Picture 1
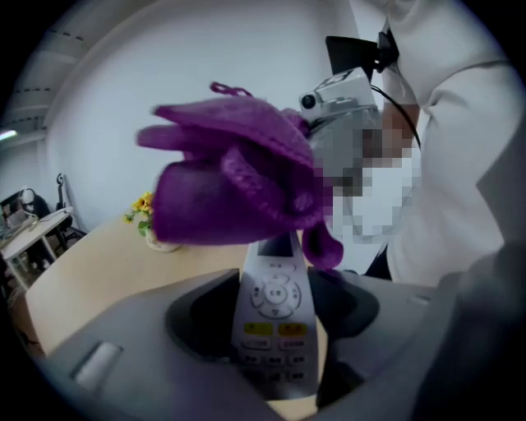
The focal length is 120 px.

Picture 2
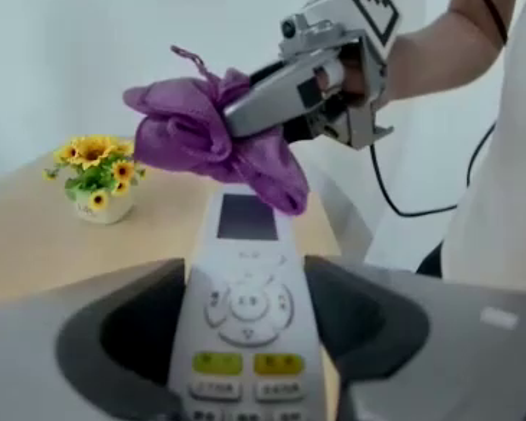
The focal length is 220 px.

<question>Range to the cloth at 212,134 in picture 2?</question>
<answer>14.0 centimetres.</answer>
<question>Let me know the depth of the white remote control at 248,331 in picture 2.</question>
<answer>9.8 centimetres.</answer>
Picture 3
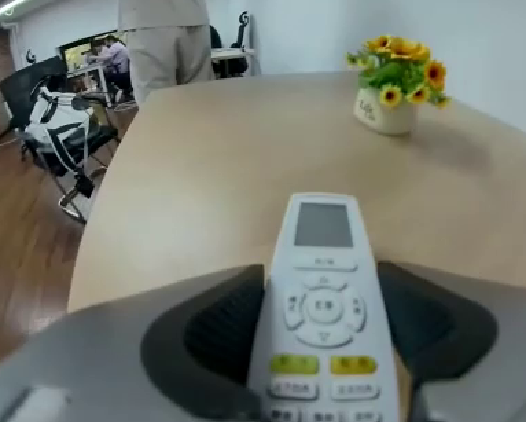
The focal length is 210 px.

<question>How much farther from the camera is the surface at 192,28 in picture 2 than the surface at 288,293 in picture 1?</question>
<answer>46.2 centimetres.</answer>
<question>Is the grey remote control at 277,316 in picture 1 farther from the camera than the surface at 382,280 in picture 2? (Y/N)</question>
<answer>N.</answer>
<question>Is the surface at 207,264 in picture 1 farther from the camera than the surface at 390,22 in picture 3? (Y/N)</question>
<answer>N.</answer>
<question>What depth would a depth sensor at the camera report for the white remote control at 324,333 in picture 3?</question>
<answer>7.5 centimetres.</answer>
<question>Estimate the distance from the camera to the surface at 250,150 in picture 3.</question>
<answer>28.4 centimetres.</answer>
